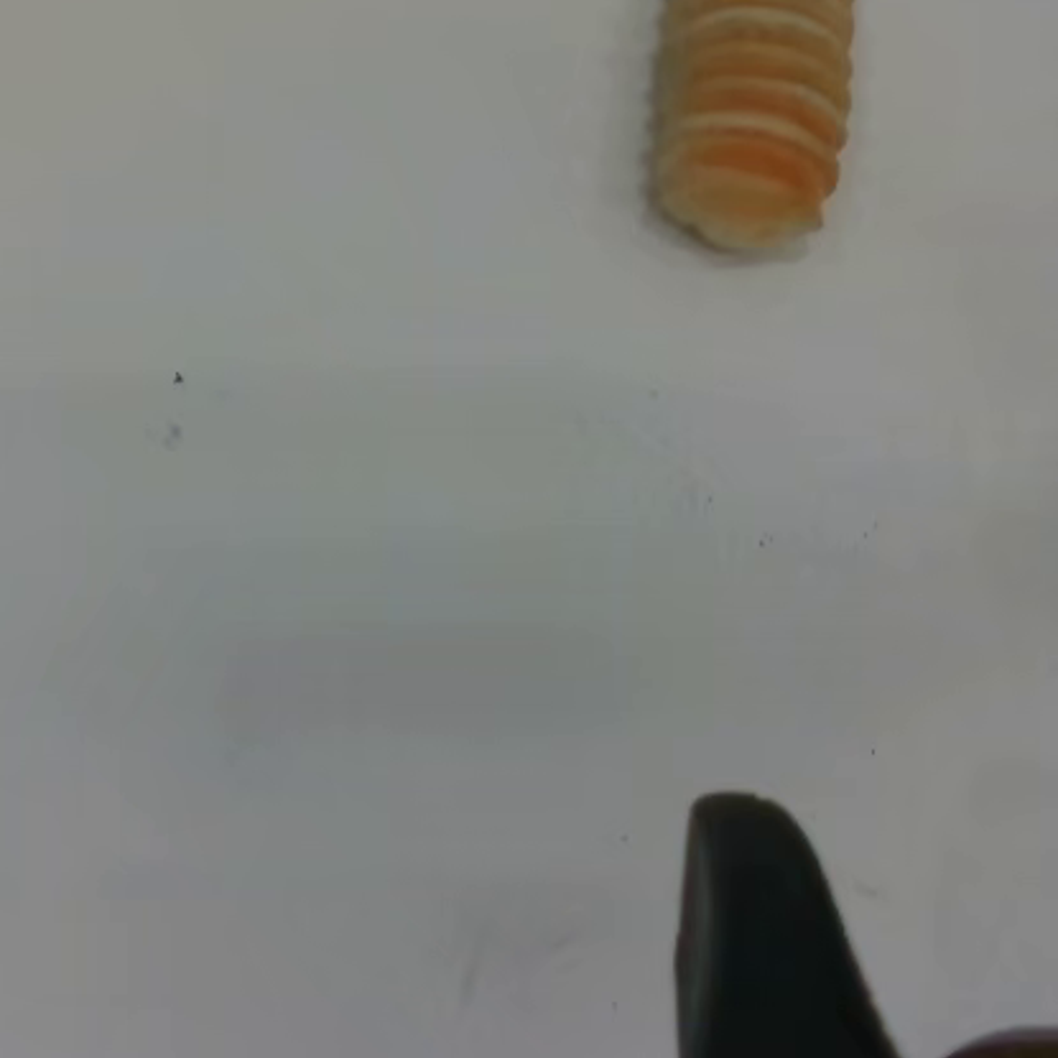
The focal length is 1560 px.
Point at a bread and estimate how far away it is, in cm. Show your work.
Pixel: (755, 82)
Edge pixels: (655, 84), (851, 89)
Size in the image = √((851 - 655)² + (89 - 84)²) = 196 px
Physical size ≈ 6.5 cm
Depth = focal length × physical size / size in the image = 1560 × 6.5 / 196 = 51.7 cm
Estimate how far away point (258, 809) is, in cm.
44.5
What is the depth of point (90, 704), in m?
0.46
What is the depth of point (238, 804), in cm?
44.6
